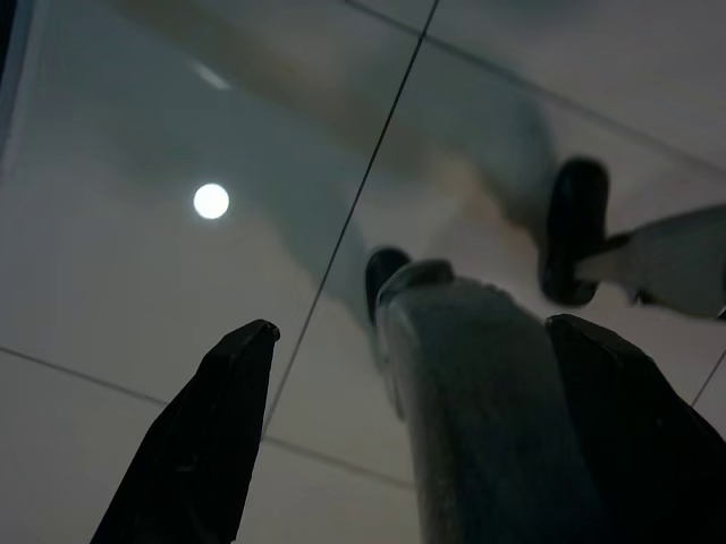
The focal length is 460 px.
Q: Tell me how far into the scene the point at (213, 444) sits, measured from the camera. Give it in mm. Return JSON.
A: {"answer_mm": 73}
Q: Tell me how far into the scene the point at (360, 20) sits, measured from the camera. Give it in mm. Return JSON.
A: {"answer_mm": 553}
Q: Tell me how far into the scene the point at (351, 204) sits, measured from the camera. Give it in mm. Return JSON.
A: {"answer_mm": 586}
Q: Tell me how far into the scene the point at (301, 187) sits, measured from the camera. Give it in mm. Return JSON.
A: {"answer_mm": 579}
